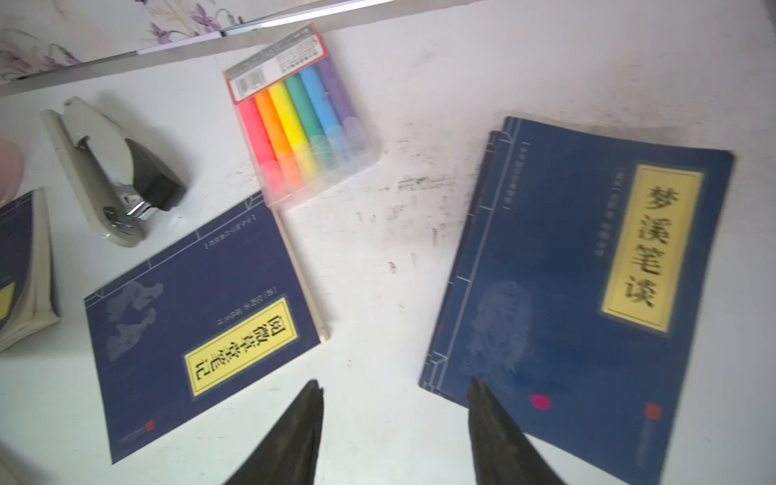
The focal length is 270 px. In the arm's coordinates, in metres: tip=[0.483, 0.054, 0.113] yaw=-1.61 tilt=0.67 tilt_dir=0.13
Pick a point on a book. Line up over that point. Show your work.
Book: at (579, 294)
Spot straight below the gripper: (407, 346)
Offset right in the picture ≈ 0.111 m
Offset up in the picture ≈ 0.035 m
Picture right, in the arm's axes = (cos(yaw), sin(yaw)) = (cos(-1.61), sin(-1.61)) = (-0.039, -0.999)
Picture up, in the arm's axes = (-sin(yaw), cos(yaw)) = (0.999, -0.039)
Move = offset right × picture right + offset up × picture up = 0.111 × (-0.039, -0.999) + 0.035 × (0.999, -0.039) = (0.031, -0.112) m
Goal = tip + move = (0.483, 0.054) + (0.031, -0.112) = (0.514, -0.058) m
Length of the move = √(0.031² + (-0.112)²) = 0.116 m
Lined up already (within 0.02 m)? 0.116 ≥ 0.02, so no
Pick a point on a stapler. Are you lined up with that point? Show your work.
Stapler: at (112, 167)
Spot straight below the gripper: (407, 346)
Offset right in the picture ≈ -0.252 m
Offset up in the picture ≈ 0.131 m
Picture right, in the arm's axes = (cos(yaw), sin(yaw)) = (cos(-1.61), sin(-1.61)) = (-0.039, -0.999)
Picture up, in the arm's axes = (-sin(yaw), cos(yaw)) = (0.999, -0.039)
Move = offset right × picture right + offset up × picture up = -0.252 × (-0.039, -0.999) + 0.131 × (0.999, -0.039) = (0.141, 0.247) m
Goal = tip + move = (0.483, 0.054) + (0.141, 0.247) = (0.624, 0.301) m
Length of the move = √(0.141² + 0.247²) = 0.284 m
Lined up (within 0.02 m)? 0.284 ≥ 0.02, so no
